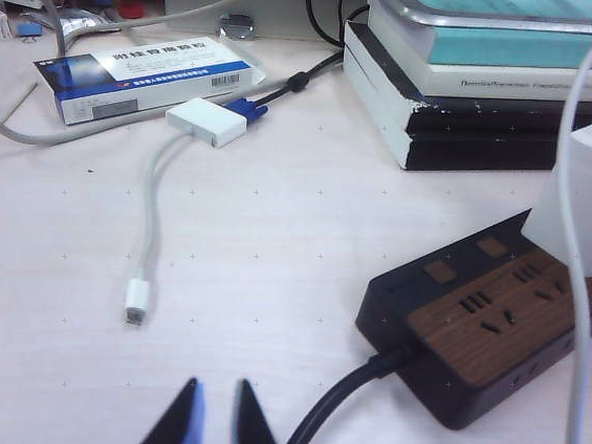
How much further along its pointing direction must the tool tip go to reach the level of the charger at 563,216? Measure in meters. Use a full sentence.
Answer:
The remaining forward travel before the fingers are even with the charger at 563,216 is 0.153 metres.
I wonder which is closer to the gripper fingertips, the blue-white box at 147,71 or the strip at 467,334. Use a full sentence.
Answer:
Between the strip at 467,334 and the blue-white box at 147,71, the end-of-arm tool is nearest to the strip.
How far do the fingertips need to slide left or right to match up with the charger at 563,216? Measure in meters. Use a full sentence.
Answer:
The side offset from the fingertips to the charger at 563,216 works out to 0.165 metres right.
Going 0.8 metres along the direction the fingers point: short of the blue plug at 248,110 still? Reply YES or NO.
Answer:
NO.
